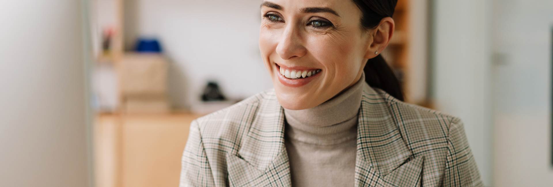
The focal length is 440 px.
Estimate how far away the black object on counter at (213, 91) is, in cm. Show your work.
Endpoints: (200, 98), (226, 98)
Real size ≈ 20.7 cm
Size in pixels = 226 - 200 = 26 px
Distance from the camera = focal length · real size / size in pixels = 440 · 20.7 / 26 = 350.3 cm
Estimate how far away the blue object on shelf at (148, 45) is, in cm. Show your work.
Endpoints: (134, 45), (161, 46)
Real size ≈ 20.8 cm
Size in pixels = √((161 - 134)² + (46 - 45)²) = 27 px
Distance from the camera = focal length · real size / size in pixels = 440 · 20.8 / 27 = 339.0 cm
